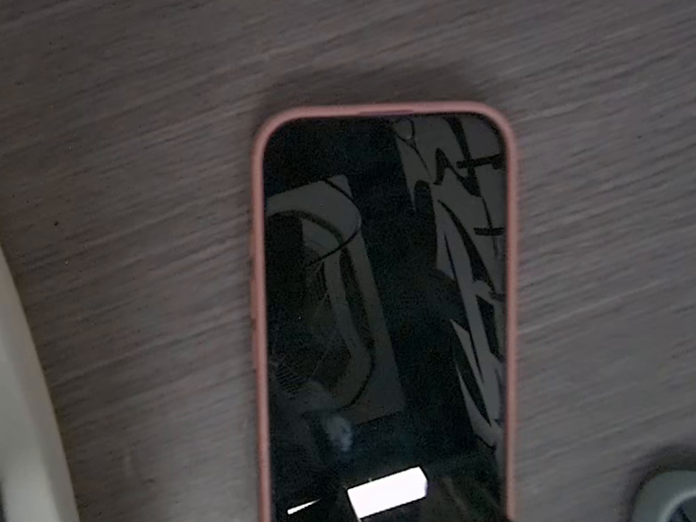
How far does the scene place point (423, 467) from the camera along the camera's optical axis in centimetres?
19.3

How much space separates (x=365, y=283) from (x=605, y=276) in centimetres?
7.3

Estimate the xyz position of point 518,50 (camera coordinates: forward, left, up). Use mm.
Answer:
(178, -48, 57)

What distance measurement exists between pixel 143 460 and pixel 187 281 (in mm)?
51

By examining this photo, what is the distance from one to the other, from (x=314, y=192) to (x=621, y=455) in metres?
0.122

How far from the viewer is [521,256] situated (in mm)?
192

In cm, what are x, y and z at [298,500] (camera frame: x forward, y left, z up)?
(18.7, 1.6, -6.3)

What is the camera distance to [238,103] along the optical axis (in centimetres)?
16.3

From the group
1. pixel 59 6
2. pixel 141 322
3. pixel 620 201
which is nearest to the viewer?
pixel 59 6

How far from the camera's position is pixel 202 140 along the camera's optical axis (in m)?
0.163

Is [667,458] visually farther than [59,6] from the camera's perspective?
Yes

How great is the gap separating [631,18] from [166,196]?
0.143 metres

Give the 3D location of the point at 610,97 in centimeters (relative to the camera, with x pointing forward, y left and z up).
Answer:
(18.8, -7.4, 4.6)

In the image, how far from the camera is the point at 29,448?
8.8 centimetres

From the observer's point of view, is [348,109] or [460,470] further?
[460,470]

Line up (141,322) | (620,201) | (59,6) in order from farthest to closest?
(620,201)
(141,322)
(59,6)

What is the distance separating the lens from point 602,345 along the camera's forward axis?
203 millimetres

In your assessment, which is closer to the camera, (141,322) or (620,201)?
(141,322)

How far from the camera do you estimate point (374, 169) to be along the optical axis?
0.171 meters

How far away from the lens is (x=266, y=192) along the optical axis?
0.544 ft

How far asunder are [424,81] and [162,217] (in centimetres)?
8.3

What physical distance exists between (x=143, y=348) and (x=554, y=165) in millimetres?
129

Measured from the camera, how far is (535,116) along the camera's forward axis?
0.602 feet
